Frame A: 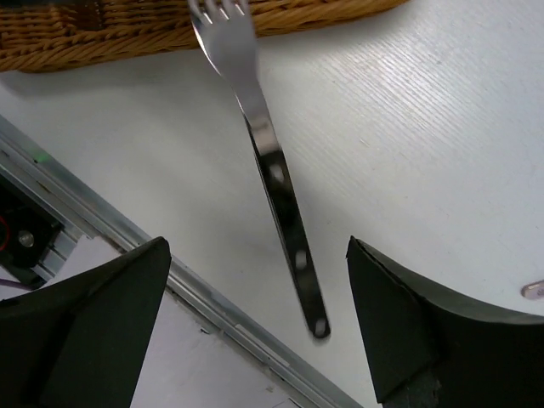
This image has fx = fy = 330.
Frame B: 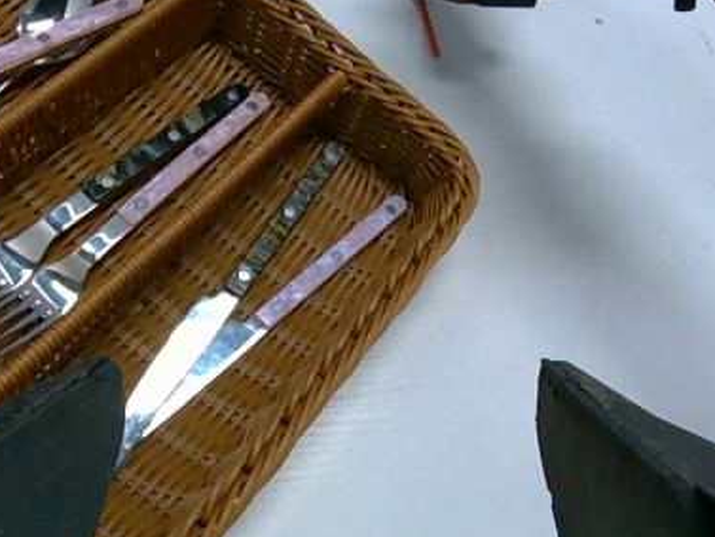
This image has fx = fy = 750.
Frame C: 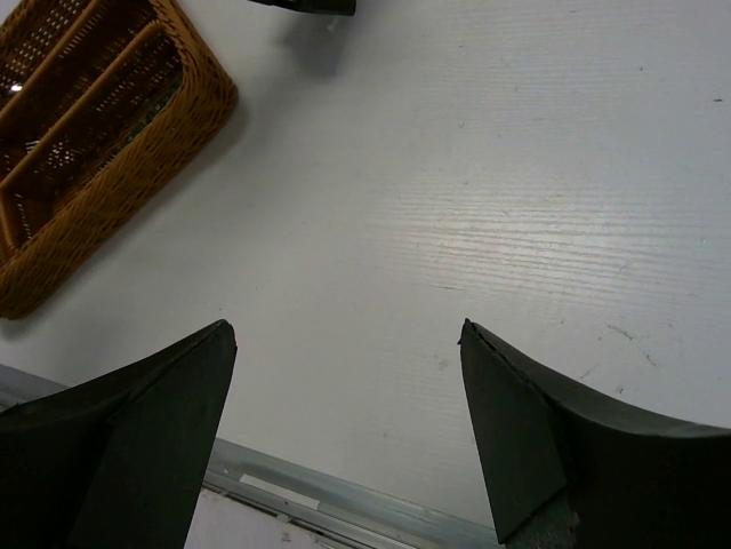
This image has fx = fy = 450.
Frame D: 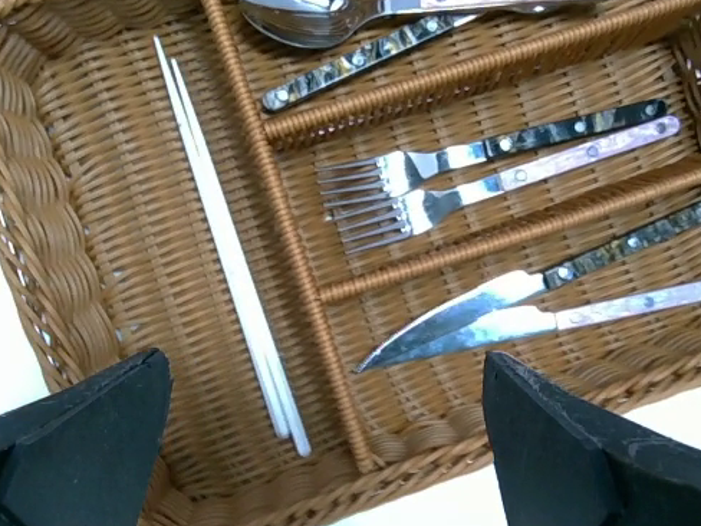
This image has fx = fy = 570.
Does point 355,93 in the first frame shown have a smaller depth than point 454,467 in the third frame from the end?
Yes.
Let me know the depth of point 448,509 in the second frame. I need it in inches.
15.4
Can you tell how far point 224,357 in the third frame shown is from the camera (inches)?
5.4
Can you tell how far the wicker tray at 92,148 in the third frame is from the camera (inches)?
19.3
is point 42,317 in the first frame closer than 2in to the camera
No.
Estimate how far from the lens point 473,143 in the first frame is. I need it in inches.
10.7
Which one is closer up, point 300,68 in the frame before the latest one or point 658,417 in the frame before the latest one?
point 658,417 in the frame before the latest one
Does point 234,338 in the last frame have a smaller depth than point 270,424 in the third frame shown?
Yes.
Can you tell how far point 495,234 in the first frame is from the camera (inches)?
11.3
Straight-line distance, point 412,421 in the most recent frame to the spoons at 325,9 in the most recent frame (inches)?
9.2
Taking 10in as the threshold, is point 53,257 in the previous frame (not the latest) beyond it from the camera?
Yes.
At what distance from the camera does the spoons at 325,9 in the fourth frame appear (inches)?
12.1
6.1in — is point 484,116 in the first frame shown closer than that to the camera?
No.
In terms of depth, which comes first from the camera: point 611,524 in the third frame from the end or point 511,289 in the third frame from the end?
point 611,524 in the third frame from the end
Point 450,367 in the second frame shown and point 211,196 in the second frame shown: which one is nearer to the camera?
point 211,196 in the second frame shown
